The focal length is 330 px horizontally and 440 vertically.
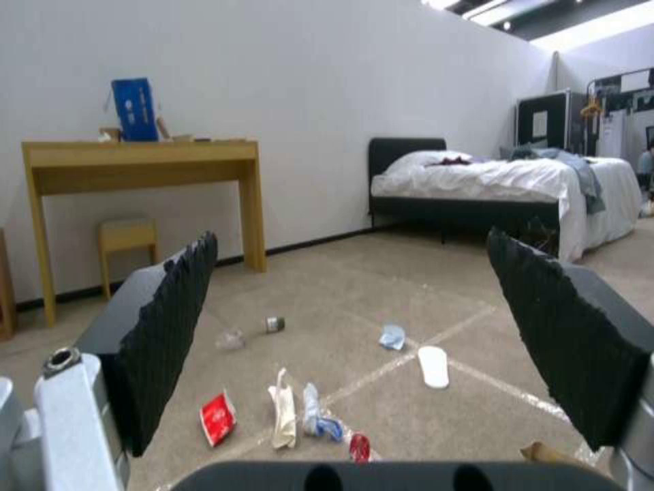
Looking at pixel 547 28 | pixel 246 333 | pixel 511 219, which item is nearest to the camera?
pixel 246 333

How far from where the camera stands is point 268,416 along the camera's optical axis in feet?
3.448

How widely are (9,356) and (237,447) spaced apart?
1.375 meters

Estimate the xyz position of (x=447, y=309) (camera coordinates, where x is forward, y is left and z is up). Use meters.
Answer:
(1.709, -0.613, -0.249)

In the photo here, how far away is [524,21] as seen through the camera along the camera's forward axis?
6.110 meters

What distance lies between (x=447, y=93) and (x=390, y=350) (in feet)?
12.712

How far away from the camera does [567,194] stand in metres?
2.216

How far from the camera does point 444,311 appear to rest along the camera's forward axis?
66.66 inches

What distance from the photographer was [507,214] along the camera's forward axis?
2.604 m

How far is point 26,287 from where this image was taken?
2119 millimetres

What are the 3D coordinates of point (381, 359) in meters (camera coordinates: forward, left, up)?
(1.322, -0.213, -0.340)

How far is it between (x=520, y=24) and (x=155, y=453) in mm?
7407

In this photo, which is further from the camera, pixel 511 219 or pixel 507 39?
pixel 507 39

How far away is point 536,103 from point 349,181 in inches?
145.63

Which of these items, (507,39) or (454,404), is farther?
(507,39)

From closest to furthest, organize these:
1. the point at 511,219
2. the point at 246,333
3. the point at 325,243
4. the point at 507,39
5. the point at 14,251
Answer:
the point at 246,333 < the point at 14,251 < the point at 511,219 < the point at 325,243 < the point at 507,39

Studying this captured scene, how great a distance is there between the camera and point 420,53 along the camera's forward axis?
4116 millimetres

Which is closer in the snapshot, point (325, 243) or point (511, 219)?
point (511, 219)

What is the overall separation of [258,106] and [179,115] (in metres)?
0.677

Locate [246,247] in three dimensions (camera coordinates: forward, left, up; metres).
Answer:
(2.818, 0.690, -0.015)

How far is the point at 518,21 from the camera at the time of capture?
19.809ft

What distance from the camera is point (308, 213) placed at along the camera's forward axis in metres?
3.322

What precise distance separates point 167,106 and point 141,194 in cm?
53.8
